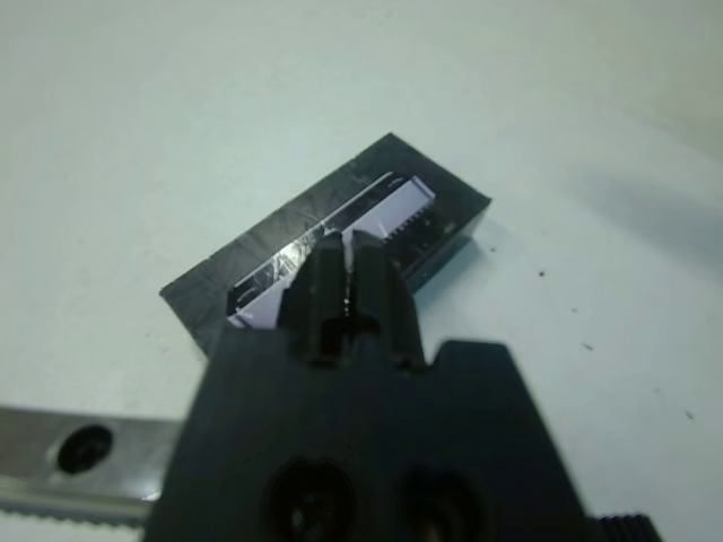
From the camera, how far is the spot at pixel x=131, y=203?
Somewhere near 16.5 centimeters.
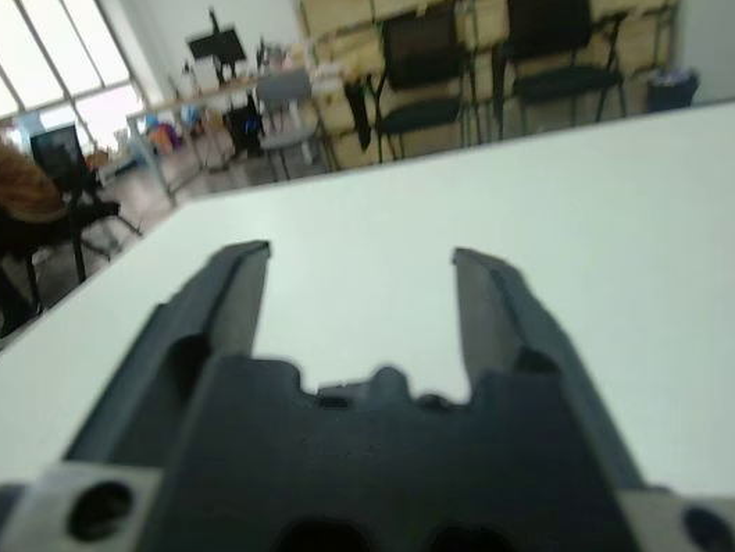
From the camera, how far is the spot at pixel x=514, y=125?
Somewhere near 245.2 centimeters.
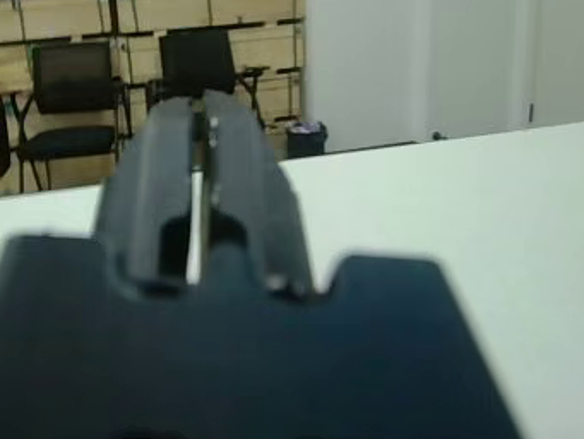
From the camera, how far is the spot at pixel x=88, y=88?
Somewhere near 240.6 centimeters.
